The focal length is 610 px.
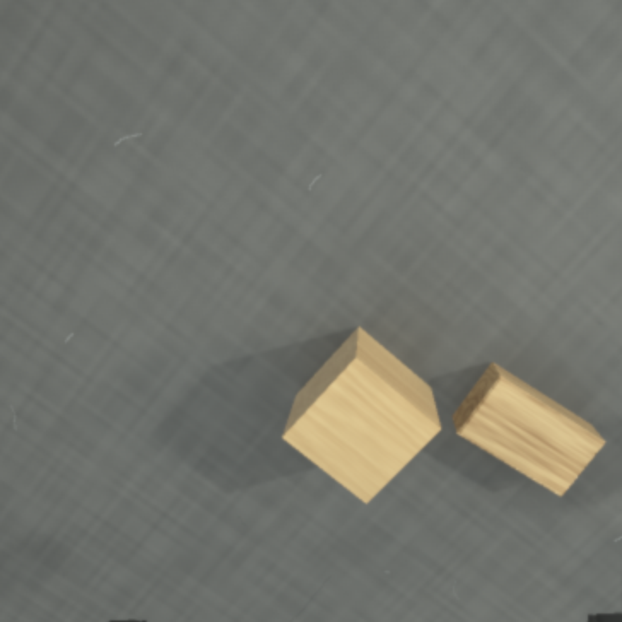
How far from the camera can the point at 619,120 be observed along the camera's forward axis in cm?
21.0

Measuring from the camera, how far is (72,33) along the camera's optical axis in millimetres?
224

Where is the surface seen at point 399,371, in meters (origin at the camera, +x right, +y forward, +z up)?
(0.034, 0.226, -0.023)

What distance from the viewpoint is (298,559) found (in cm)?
26.8

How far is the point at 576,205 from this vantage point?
0.22 meters

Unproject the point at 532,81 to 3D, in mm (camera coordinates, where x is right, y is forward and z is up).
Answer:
(79, 210, 82)

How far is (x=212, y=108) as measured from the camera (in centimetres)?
22.5

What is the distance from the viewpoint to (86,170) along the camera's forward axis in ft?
0.77

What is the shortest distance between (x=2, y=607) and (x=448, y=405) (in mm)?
222

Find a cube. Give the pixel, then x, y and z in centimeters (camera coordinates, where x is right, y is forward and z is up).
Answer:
(363,416), at (1.8, 20.6, -3.6)

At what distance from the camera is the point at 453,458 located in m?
0.25

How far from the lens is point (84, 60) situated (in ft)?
0.74

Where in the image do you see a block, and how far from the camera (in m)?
(527,429), 0.224 m
